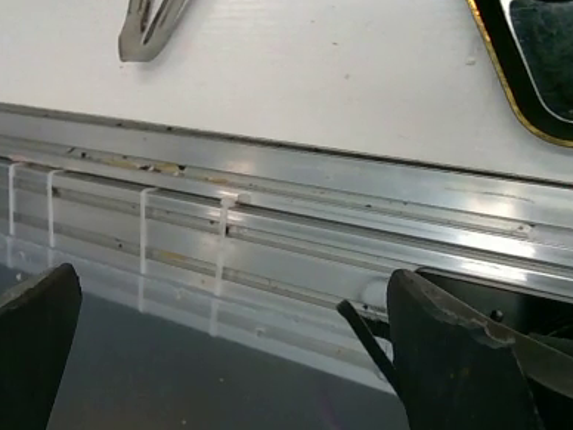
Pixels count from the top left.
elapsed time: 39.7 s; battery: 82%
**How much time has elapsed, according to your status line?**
The elapsed time is 39.7 seconds.

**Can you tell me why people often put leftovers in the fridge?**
People refrigerate leftovers because the cold slows the growth of bacteria and keeps the food safe to eat for longer.

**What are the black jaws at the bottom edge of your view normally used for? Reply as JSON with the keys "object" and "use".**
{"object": "gripper jaws", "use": "grasping and holding objects"}

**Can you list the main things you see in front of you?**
I see a white surface, shiny metal tracks, a glossy dark grey area, part of a metal object with slots, a dark gold-rimmed object, and black gripper fingers.

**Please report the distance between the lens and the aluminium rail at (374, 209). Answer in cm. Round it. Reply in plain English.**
That's 33 centimeters.

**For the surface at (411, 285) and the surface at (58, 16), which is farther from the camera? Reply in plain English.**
The surface at (58, 16).

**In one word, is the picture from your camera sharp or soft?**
Soft

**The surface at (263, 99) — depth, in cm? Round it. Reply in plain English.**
Roughly 35 centimeters from the viewpoint.

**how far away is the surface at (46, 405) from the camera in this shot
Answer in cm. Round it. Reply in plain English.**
Maybe 13 centimeters.

